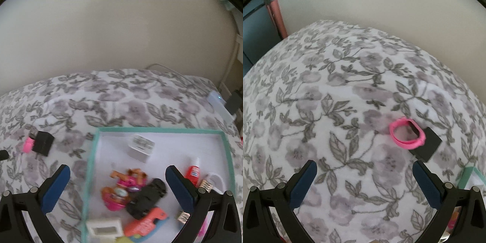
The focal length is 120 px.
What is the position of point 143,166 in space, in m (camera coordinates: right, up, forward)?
(0.041, -0.080, 0.193)

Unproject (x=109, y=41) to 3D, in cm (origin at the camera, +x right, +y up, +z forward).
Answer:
(-3.9, 29.2, 34.1)

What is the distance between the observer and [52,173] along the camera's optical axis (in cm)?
19.0

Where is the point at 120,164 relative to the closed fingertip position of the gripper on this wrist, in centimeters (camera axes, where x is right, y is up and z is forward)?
(0.3, -2.9, 7.3)

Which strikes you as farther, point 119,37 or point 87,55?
point 87,55

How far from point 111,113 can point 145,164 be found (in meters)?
0.139

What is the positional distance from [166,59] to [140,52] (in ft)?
0.345

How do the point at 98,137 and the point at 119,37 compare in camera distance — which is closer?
the point at 98,137

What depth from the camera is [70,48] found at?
35.1 cm

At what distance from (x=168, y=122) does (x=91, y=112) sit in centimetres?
18.4

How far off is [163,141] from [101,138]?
0.408 ft

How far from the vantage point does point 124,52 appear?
14.65 inches

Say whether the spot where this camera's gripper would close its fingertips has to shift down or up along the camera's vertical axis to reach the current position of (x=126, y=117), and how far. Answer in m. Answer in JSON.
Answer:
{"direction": "up", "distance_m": 0.057}

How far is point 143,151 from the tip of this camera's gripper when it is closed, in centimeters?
5.7

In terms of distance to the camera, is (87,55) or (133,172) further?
(87,55)

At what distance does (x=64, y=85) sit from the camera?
368mm

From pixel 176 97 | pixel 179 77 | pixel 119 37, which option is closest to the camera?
pixel 176 97

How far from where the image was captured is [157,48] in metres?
0.349

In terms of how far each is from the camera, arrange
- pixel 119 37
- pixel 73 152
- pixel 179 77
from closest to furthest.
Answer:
pixel 73 152 → pixel 119 37 → pixel 179 77

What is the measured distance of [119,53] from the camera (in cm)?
37.6

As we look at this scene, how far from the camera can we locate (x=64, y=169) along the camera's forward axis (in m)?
0.090

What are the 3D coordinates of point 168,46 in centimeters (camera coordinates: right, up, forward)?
(17.2, 27.9, 33.5)

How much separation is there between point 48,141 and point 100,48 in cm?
35.8

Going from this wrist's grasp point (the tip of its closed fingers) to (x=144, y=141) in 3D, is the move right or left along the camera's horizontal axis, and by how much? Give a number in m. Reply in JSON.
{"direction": "right", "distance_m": 0.040}

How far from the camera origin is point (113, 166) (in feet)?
0.644

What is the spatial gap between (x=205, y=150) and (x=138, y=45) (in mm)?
389

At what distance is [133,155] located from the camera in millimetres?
193
